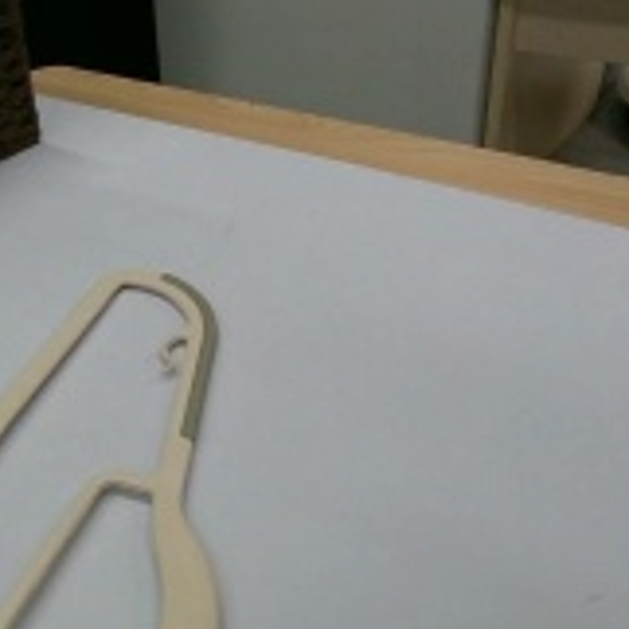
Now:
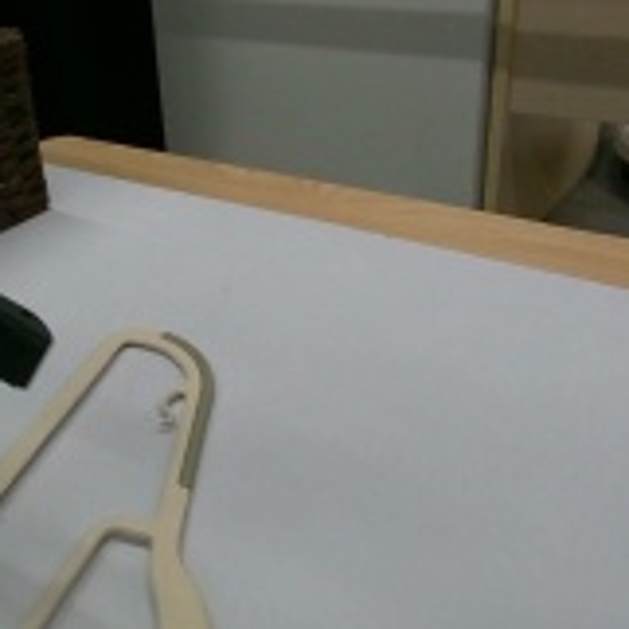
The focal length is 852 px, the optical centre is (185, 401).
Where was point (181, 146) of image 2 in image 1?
[179, 80]
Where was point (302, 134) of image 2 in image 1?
[299, 70]
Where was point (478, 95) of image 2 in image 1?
[482, 31]
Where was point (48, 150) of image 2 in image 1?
[39, 79]
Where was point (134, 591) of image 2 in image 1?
[135, 550]
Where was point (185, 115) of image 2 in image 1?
[182, 48]
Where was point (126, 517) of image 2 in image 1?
[126, 470]
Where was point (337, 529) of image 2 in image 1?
[349, 485]
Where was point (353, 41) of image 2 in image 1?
out of view
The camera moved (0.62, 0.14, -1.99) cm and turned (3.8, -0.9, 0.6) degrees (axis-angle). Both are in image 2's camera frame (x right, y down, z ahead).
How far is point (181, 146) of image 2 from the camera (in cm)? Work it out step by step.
Same point in image 1: (179, 80)
Lens distortion: small
Without the rotation = (179, 80) rotated by (-3.8, 0.9, -0.6) degrees = (189, 143)
Parallax in x = 189 − 181 = 8 px, too small to triangulate
Depth by eye ≈ 188.8 cm
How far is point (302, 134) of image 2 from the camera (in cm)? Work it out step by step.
Same point in image 1: (299, 70)
Lens distortion: small
Without the rotation = (299, 70) rotated by (-3.8, 0.9, -0.6) degrees = (307, 132)
Parallax in x = 307 − 302 = 5 px, too small to triangulate
Depth by eye ≈ 169.6 cm
